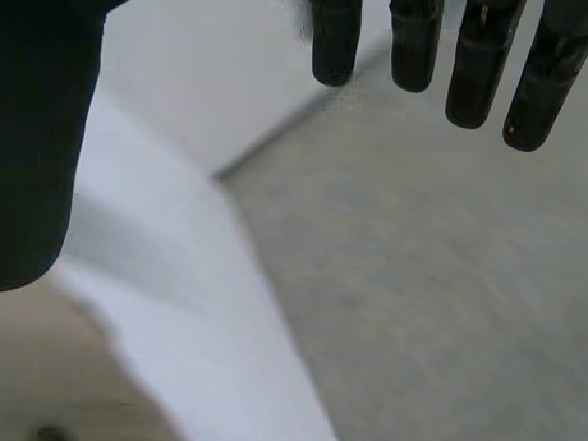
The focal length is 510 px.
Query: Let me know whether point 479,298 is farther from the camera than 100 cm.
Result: No
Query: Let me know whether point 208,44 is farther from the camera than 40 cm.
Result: Yes
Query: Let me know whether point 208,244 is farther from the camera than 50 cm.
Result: Yes
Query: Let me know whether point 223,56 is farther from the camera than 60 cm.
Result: Yes
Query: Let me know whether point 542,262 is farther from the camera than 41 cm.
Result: Yes
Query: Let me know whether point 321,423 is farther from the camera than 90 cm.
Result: No
